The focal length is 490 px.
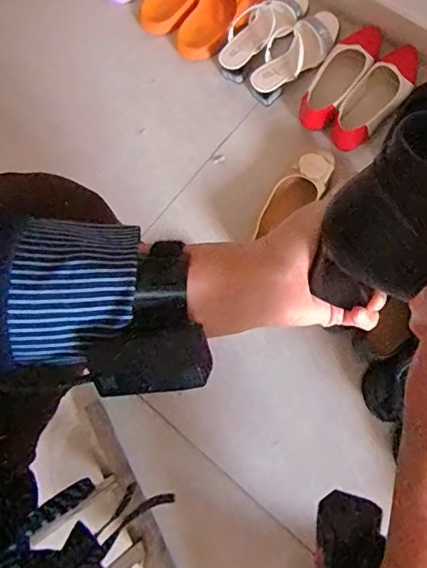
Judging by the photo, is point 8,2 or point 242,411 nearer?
point 242,411

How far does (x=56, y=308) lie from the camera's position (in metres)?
0.333

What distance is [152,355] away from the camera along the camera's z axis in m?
0.331

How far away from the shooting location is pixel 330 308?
369 millimetres

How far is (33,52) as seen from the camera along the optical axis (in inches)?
53.03

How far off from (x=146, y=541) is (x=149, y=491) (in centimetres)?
6.6

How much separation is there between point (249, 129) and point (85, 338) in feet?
2.129

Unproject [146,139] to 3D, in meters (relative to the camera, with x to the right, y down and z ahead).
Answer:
(-0.125, -0.277, 0.923)

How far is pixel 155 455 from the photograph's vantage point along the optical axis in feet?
2.801

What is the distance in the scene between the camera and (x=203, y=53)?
89.9 centimetres

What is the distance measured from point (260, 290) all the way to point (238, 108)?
64.2 centimetres

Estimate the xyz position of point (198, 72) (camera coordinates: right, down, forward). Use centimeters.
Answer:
(-3.2, -41.4, 91.1)

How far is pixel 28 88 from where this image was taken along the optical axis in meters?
1.431

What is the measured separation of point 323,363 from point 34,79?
1169mm

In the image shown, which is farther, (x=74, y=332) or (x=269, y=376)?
(x=269, y=376)

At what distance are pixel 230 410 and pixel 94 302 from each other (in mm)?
538

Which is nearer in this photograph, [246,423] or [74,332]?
[74,332]

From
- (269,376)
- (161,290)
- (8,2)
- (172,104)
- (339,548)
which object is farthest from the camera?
(8,2)

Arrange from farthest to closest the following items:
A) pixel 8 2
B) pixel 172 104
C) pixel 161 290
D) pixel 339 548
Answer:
pixel 8 2
pixel 172 104
pixel 161 290
pixel 339 548

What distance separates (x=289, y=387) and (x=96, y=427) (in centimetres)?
29.4

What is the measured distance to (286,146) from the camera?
862 mm

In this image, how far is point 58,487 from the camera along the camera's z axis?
0.835 meters

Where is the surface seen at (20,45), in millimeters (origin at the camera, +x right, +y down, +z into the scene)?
(-518, -650, 1319)
